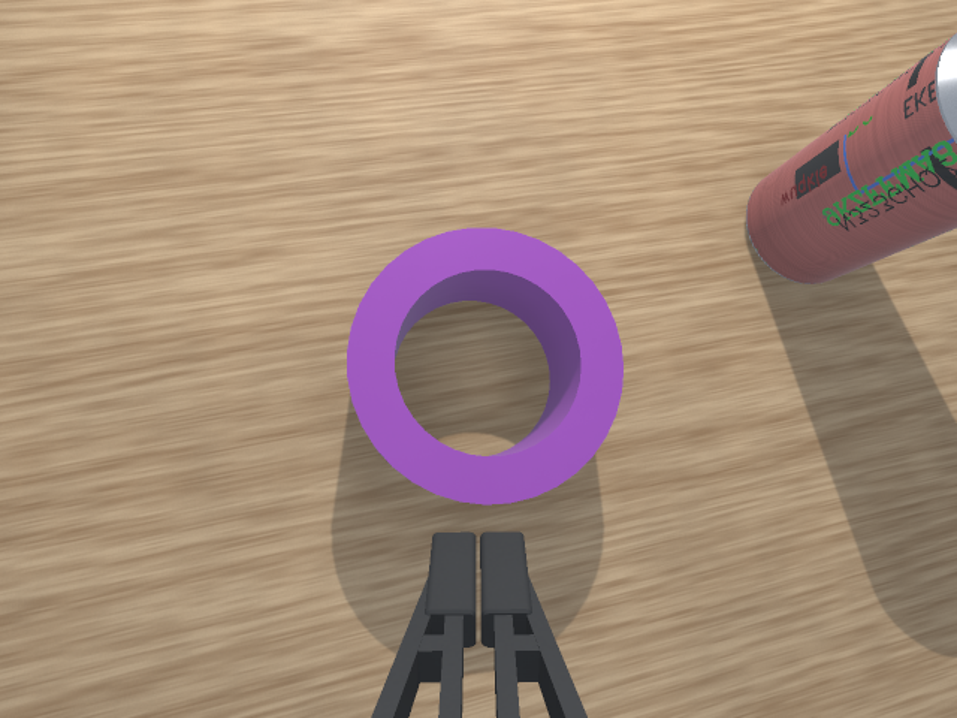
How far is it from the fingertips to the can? The can is 22.5 cm away.
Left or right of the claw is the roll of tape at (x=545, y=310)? The roll of tape? right.
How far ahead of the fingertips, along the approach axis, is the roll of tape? Something like 14.8 cm.
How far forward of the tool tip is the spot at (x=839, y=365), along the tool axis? That'd be 18.8 cm.
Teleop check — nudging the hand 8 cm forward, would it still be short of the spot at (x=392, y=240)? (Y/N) Y
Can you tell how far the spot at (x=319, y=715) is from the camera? The spot at (x=319, y=715) sits about 25.1 cm away.
